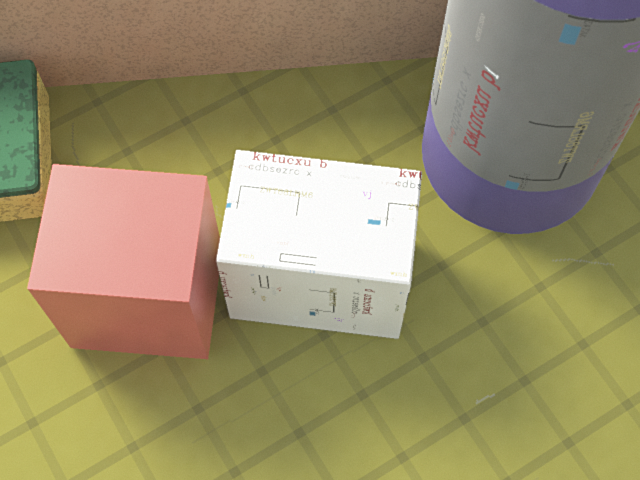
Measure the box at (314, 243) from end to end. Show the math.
Physical size: about 6.6 cm
Opposite edges: (222, 232), (413, 255)
Apparent size = sqrt((413 - 222)^2 + (255 - 232)^2) = 192 px
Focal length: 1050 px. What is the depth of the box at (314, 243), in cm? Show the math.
Distance from the camera = focal length * physical size / apparent size = 1050 * 6.6 / 192 = 36.1 cm
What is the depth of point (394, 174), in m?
0.373
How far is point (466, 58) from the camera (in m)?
0.346
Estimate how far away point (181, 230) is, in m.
0.359
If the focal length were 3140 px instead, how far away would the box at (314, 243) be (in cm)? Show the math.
Distance from the camera = focal length * physical size / apparent size = 3140 * 6.6 / 192 = 107.9 cm
